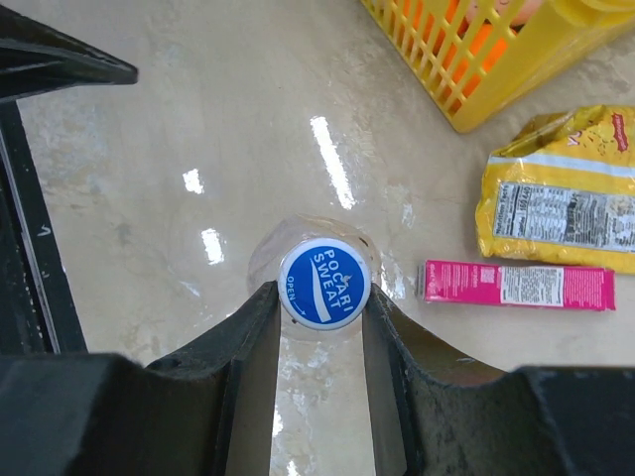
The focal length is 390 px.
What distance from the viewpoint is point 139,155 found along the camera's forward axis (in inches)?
15.95

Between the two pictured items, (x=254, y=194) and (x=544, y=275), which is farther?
(x=254, y=194)

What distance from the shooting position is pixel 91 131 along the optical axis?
0.41 m

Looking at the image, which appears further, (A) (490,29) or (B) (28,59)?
(A) (490,29)

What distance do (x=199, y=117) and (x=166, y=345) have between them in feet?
0.77

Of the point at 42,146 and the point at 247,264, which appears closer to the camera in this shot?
the point at 247,264

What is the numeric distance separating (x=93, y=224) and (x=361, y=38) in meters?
0.34

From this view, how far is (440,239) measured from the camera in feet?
1.25

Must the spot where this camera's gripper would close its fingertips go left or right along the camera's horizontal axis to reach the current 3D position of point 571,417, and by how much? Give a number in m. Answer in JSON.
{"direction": "right", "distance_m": 0.021}

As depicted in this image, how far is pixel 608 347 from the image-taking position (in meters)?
0.36

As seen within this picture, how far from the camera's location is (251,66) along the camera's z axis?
0.41 meters

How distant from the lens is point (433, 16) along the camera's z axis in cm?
29.5

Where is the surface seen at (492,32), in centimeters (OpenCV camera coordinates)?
(10.3, -13.1, 23.9)

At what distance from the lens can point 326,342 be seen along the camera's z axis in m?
0.37

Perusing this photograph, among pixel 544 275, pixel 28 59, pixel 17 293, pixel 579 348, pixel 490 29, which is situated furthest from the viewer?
pixel 17 293

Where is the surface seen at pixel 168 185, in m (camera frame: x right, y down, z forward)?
(-0.161, -0.060, 0.399)

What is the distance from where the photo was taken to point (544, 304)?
0.34m

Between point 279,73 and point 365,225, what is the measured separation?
0.18 meters

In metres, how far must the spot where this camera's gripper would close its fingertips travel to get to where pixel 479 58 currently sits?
0.22

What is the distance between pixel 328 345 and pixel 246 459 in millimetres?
295

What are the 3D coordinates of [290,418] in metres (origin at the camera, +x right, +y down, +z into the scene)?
(-0.033, 0.165, 0.366)

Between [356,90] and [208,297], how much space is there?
0.847 ft

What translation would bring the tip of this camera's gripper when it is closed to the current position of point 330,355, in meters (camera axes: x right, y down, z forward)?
(0.007, 0.088, 0.222)

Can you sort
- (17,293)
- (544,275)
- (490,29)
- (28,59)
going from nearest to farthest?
1. (28,59)
2. (490,29)
3. (544,275)
4. (17,293)

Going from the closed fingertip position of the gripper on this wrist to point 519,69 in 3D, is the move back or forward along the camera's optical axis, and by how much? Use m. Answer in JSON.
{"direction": "forward", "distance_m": 0.094}

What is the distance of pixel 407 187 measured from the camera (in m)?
0.39

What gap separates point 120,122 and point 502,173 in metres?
0.39
